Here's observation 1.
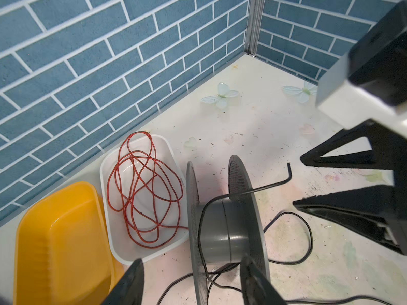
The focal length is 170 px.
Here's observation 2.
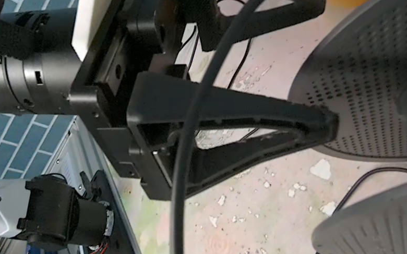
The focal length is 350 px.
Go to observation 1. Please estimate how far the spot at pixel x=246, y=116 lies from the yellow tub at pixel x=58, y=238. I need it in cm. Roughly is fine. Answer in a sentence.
The spot at pixel x=246, y=116 and the yellow tub at pixel x=58, y=238 sit about 54cm from each other.
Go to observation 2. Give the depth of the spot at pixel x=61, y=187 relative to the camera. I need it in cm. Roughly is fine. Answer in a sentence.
The distance between the camera and the spot at pixel x=61, y=187 comes out to 50cm.
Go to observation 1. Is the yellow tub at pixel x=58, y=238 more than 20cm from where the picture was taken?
yep
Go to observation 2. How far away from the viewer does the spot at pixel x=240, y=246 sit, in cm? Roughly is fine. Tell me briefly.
The spot at pixel x=240, y=246 sits 39cm from the camera.
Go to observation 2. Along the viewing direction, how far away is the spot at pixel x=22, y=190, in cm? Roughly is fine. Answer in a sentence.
From where the picture was taken, the spot at pixel x=22, y=190 is about 47cm away.
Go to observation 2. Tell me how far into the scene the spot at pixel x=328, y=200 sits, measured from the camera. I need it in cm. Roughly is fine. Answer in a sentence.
The picture puts the spot at pixel x=328, y=200 at a depth of 34cm.
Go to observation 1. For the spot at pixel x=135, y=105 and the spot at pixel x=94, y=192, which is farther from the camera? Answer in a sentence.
Seen from the camera, of the spot at pixel x=135, y=105 and the spot at pixel x=94, y=192 the further one is the spot at pixel x=135, y=105.
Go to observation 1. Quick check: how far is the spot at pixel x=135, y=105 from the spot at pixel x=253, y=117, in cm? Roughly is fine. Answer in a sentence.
The distance of the spot at pixel x=135, y=105 from the spot at pixel x=253, y=117 is about 34cm.
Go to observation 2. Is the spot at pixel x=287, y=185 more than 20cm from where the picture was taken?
yep
